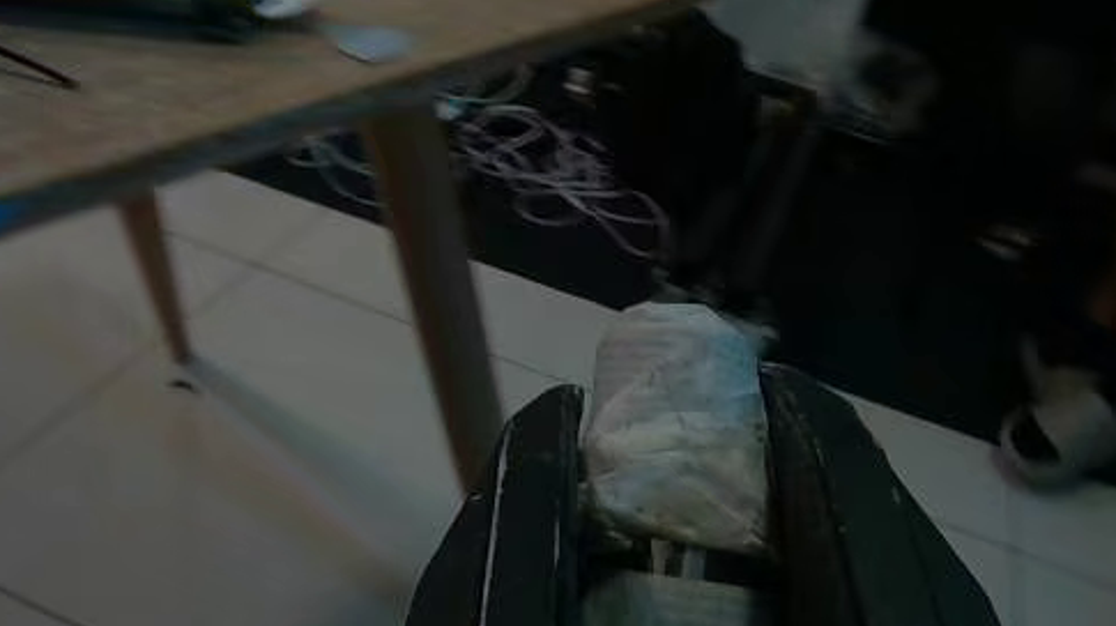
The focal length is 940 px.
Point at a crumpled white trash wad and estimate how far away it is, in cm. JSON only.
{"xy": [670, 422], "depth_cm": 9.3}
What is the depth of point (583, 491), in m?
0.089
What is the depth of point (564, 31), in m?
0.463
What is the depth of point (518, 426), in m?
0.097
